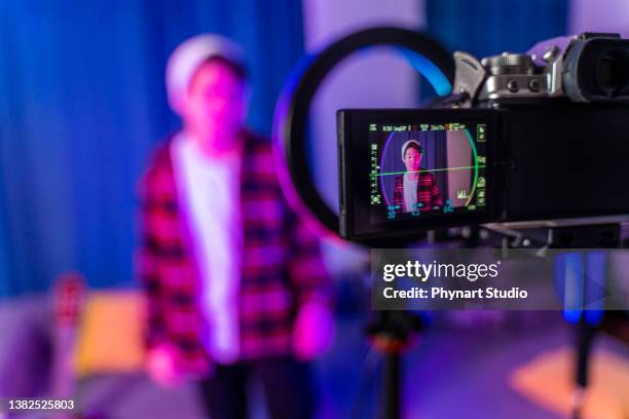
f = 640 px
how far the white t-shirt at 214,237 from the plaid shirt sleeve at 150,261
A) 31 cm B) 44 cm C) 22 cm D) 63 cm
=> C) 22 cm
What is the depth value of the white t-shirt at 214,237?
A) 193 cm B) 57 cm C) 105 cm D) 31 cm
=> A) 193 cm
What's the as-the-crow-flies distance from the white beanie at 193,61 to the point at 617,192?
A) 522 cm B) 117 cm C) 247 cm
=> B) 117 cm
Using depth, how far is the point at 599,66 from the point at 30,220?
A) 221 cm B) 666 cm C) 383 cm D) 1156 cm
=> A) 221 cm
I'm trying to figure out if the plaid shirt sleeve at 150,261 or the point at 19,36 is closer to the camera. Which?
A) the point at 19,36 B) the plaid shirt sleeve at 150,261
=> B) the plaid shirt sleeve at 150,261
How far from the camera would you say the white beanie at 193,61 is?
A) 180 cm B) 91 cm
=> A) 180 cm
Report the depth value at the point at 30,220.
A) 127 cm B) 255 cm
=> B) 255 cm
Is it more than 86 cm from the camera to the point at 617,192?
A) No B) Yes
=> B) Yes
